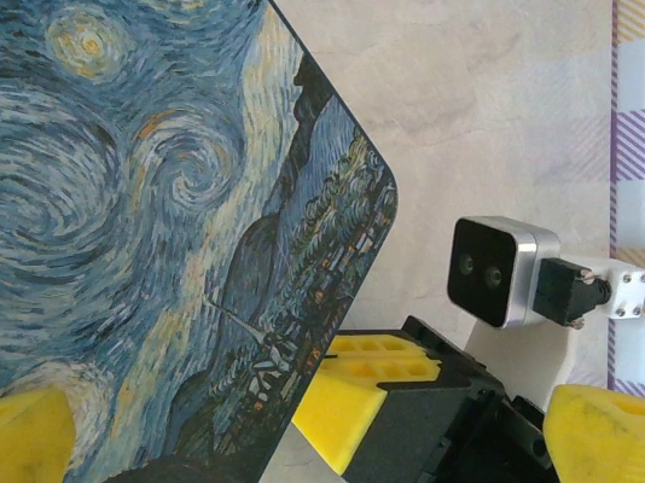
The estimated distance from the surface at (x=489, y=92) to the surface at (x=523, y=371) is 238 millimeters.
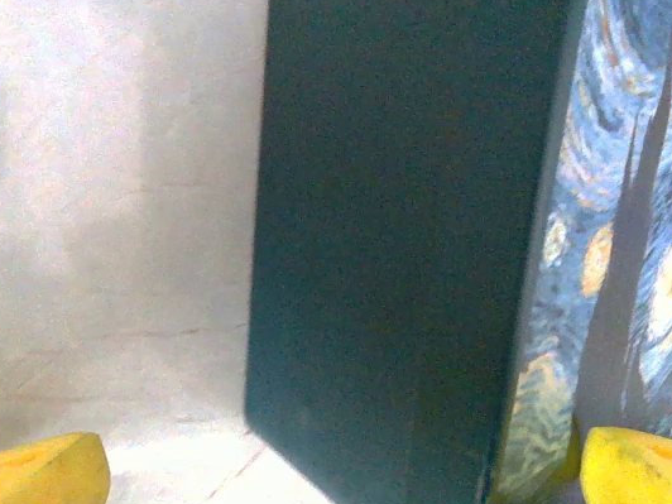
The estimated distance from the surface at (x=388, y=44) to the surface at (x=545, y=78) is 31 millimeters.
